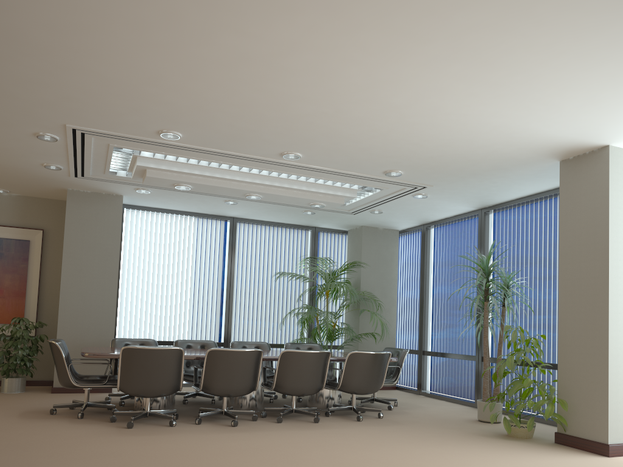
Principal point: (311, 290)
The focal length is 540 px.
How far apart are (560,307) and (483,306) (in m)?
1.37

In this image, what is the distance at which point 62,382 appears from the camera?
6048 millimetres

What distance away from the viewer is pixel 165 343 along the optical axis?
30.0 feet

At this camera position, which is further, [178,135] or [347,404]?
[347,404]

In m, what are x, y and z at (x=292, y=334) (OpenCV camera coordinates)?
(-0.36, 0.83, 10.17)

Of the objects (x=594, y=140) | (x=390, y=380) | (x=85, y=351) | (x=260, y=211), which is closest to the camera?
(x=594, y=140)

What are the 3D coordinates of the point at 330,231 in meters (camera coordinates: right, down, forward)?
(0.37, -1.15, 10.45)

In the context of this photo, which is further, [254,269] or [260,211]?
[254,269]

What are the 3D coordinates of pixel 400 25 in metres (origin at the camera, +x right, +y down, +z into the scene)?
(0.56, -1.67, 3.38)

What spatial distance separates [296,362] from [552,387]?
109 inches

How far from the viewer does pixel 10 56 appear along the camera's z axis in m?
3.99

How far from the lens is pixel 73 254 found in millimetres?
8028

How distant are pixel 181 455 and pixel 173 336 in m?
4.98

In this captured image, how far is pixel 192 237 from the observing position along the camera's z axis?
31.3ft

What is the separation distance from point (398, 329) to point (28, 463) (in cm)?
749

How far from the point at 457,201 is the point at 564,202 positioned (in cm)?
221

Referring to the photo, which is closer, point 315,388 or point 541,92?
point 541,92

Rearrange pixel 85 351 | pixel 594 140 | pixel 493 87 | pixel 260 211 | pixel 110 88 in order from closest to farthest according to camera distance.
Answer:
pixel 493 87 < pixel 110 88 < pixel 594 140 < pixel 85 351 < pixel 260 211

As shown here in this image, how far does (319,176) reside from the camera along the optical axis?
6825mm

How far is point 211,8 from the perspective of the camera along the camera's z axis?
10.8ft

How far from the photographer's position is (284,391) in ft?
20.5

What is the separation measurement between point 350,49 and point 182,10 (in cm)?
113

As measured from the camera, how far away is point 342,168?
6449 millimetres
